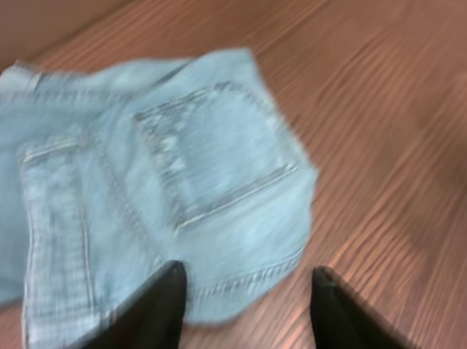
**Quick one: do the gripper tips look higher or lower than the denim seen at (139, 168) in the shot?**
lower

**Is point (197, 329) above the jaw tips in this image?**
no

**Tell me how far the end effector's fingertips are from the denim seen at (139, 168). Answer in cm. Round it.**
roughly 22 centimeters

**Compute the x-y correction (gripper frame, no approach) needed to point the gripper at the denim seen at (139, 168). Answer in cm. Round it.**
9 centimeters to the left and 7 centimeters down

